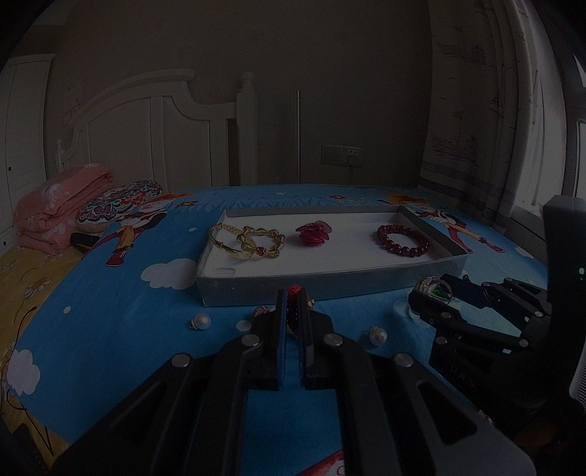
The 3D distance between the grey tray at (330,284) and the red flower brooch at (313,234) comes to 97 millimetres.
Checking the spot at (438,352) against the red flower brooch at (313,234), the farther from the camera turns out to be the red flower brooch at (313,234).
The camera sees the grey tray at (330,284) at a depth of 188 millimetres.
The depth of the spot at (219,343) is 151 millimetres.
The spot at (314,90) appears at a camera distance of 757 millimetres.
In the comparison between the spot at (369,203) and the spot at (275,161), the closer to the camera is the spot at (369,203).
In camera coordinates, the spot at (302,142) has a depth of 856 millimetres.
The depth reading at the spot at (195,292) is 201 millimetres.
